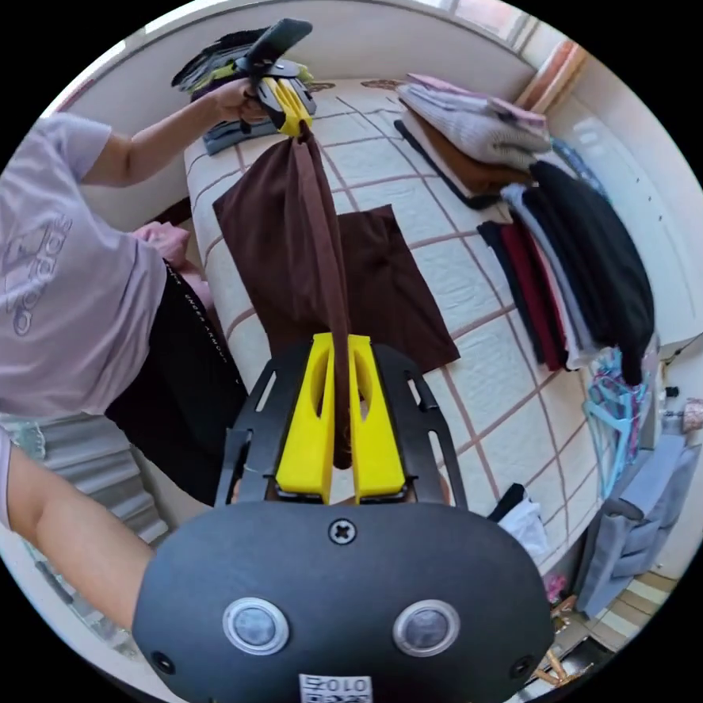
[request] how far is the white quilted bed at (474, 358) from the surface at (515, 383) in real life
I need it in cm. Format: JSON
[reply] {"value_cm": 14.3}
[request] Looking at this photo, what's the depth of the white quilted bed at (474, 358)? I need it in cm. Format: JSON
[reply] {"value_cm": 47.0}
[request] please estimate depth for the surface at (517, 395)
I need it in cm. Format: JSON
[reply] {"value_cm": 46.7}
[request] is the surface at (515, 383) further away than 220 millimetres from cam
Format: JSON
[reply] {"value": true}
